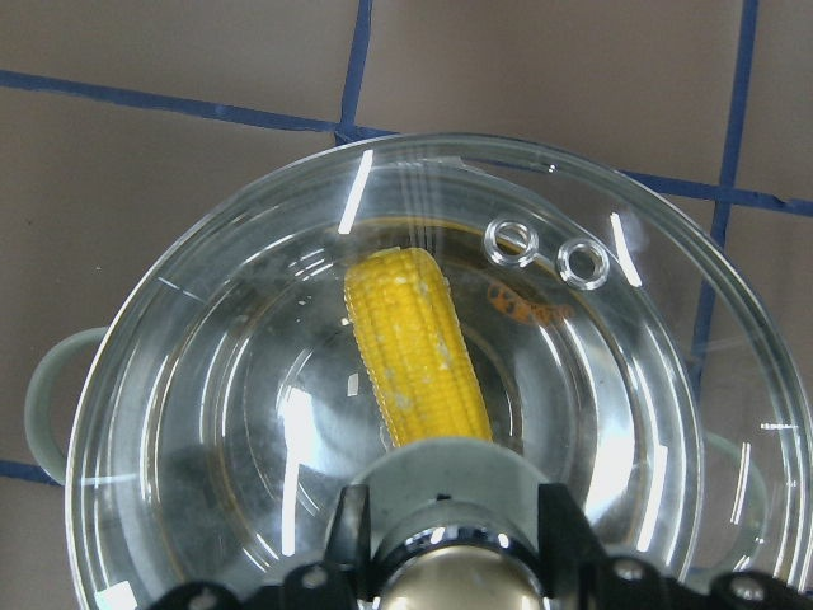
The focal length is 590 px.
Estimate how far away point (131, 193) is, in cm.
36.5
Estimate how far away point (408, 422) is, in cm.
27.2
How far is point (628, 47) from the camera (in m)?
0.370
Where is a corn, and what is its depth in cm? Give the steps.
Position in the image: (396, 291)
Opposite edges: (366, 365), (461, 337)
Size in pixels = √((461 − 366)² + (365 − 337)²) = 99 px
Physical size ≈ 4.7 cm
Depth = focal length × physical size / size in pixels = 590 × 4.7 / 99 = 28.0 cm
